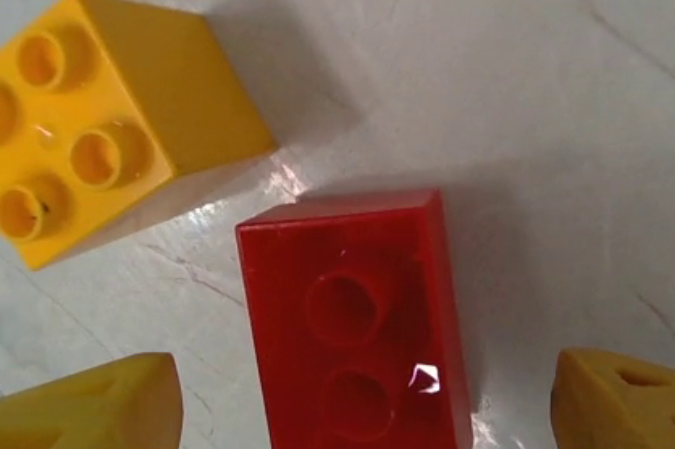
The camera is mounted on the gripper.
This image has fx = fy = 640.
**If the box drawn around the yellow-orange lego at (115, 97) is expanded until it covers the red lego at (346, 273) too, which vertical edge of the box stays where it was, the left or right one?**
left

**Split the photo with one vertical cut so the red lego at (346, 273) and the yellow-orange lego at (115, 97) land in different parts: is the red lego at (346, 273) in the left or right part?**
right

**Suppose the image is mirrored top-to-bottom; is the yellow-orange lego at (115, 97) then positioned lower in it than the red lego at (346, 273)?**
yes

